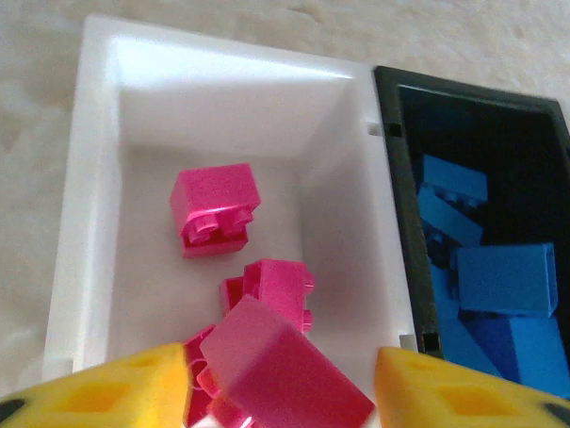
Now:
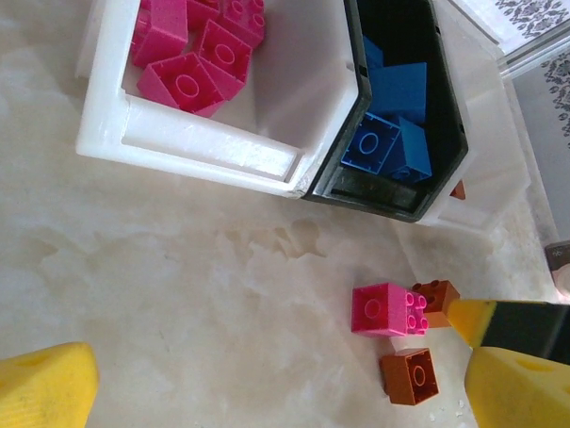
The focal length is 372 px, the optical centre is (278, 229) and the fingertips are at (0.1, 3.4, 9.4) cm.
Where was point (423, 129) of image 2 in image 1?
[555, 319]
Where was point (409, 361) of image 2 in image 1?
out of view
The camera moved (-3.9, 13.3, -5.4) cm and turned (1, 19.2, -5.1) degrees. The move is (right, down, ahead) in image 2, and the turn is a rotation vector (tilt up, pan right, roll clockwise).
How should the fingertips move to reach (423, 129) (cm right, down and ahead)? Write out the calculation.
Same point in image 1: (555, 319)
Lens distortion: small
Corrected for the turn = (555, 319) rotated by (-1, -19.2, 5.1) degrees = (389, 327)
Parallax in y = 327 - 129 = 198 px
Pixels from centre = 327 - 229 = 98 px
Depth = (focal length · move down - pixels from centre · move ahead) / parallax = (372 · 13.3 - 98 · (-5.4)) / 198 = (4947.6 - (-529.2)) / 198 = 5476.8 / 198 = 27.7 cm
Right of the camera = (x - centre x) · depth / focal length = (423 - 278) · 27.7 / 372 = 10.8 cm
Down from the camera = (y - centre y) · depth / focal length = (129 - 229) · 27.7 / 372 = -7.4 cm
From the fingertips = (right, down, depth) - fingertips = (10.8, -7.4, 27.7) - (0.1, 3.4, 9.4) = (10.7, -10.8, 18.3) cm
If I closed now, would that point be between the fingertips? no
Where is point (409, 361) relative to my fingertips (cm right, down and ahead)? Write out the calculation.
Same point in image 1: out of view, so can't triangulate
Estimated depth ≈ 25.8 cm
Right of the camera = (x - centre x) · depth / focal length = (409 - 278) · 25.8 / 372 = 9.1 cm
Down from the camera = (y - centre y) · depth / focal length = (361 - 229) · 25.8 / 372 = 9.2 cm
From the fingertips = (right, down, depth) - fingertips = (9.1, 9.2, 25.8) - (0.1, 3.4, 9.4) = (9.0, 5.8, 16.4) cm
If I closed now, would that point be between the fingertips? no
